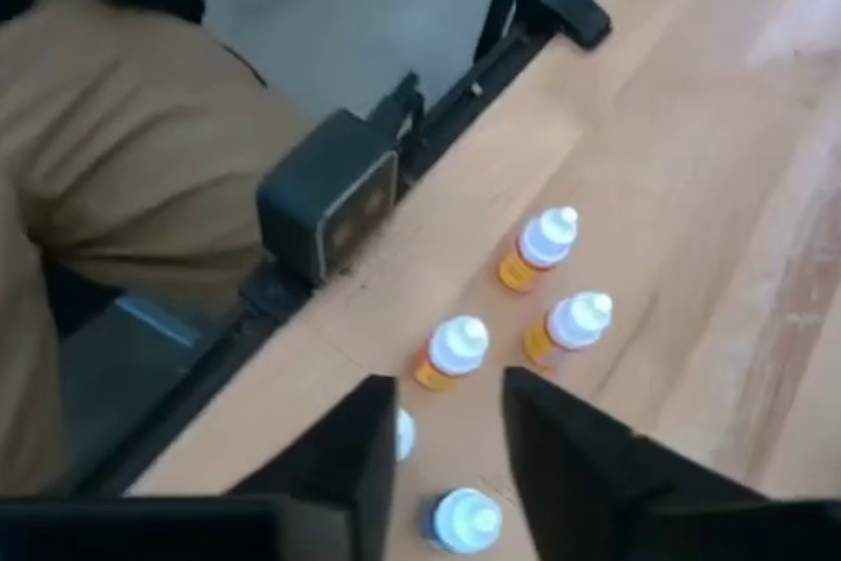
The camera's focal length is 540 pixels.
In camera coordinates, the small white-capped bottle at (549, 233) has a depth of 0.188 m.
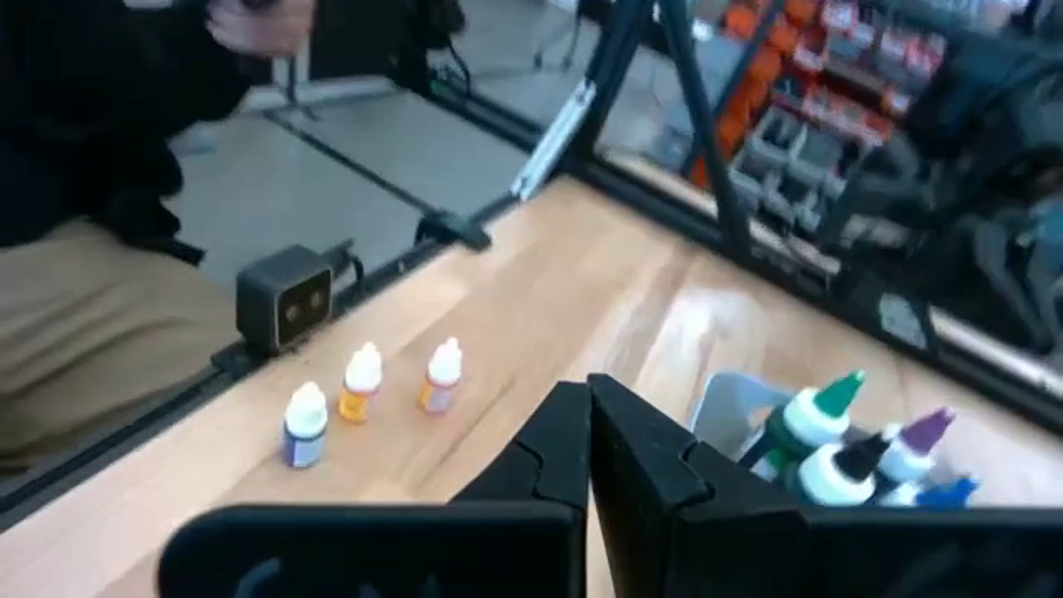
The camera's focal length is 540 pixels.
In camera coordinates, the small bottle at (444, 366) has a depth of 0.295 m.
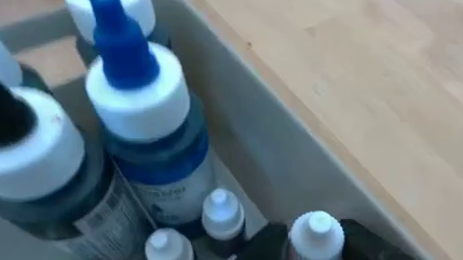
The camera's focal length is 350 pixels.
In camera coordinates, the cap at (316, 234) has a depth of 0.089 m.
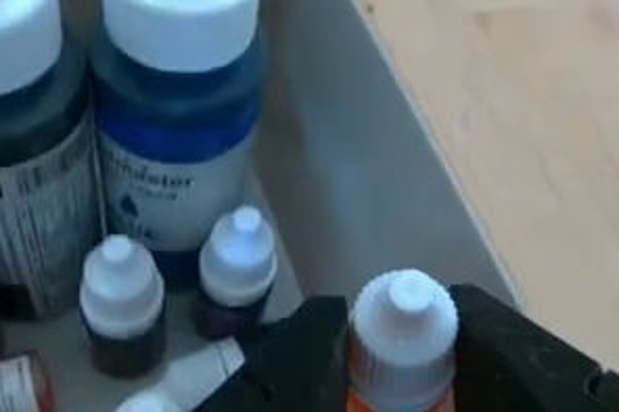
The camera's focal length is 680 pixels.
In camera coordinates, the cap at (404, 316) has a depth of 0.089 m.
